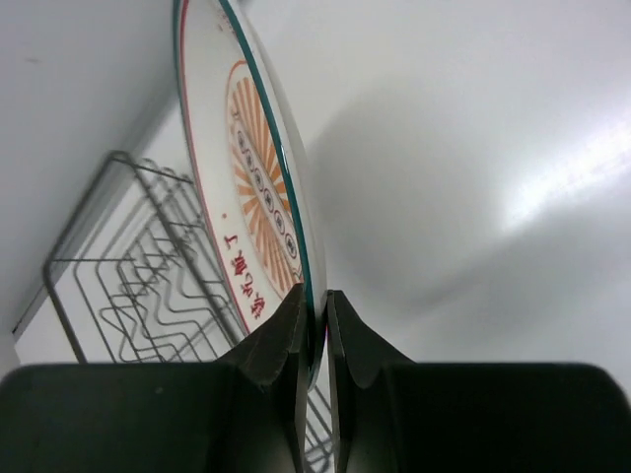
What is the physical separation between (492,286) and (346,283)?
143 millimetres

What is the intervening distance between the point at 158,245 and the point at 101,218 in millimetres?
155

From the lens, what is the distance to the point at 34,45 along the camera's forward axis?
437 millimetres

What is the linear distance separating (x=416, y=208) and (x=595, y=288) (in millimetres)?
157

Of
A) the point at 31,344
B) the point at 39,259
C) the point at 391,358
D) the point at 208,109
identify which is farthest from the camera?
the point at 31,344

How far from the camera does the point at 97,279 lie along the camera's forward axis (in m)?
0.66

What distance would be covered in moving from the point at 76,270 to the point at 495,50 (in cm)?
72.4

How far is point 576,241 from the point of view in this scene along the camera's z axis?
0.30 m

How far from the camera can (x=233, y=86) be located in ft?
0.57

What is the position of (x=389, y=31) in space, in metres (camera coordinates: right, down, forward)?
(0.065, -0.204, 0.373)

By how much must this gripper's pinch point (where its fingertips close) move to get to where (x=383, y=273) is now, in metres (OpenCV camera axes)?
(0.063, 0.011, 0.240)

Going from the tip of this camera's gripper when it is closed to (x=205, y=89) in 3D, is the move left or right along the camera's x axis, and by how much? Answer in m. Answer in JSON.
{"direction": "left", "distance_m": 0.055}

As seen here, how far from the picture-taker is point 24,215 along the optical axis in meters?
0.62

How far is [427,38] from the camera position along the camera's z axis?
356 millimetres

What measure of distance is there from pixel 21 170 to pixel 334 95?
0.47 m

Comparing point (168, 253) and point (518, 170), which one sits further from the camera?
point (168, 253)

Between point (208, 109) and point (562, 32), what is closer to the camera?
point (208, 109)

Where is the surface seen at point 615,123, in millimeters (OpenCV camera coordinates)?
(220, -88, 288)

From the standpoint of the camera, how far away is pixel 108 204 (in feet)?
2.05

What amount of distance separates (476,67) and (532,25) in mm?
50

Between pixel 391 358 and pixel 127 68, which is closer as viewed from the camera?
pixel 391 358

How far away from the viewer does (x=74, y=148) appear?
0.57 meters

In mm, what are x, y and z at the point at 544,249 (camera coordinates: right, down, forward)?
(182, 7, 315)

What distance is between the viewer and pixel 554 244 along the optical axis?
31.2cm

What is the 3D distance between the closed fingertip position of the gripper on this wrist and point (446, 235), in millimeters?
239

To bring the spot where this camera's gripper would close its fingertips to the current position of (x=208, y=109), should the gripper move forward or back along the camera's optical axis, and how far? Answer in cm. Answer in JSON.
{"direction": "forward", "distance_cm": 4.6}

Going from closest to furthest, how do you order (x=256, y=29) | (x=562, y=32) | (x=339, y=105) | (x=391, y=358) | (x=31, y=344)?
(x=391, y=358) < (x=562, y=32) < (x=339, y=105) < (x=256, y=29) < (x=31, y=344)
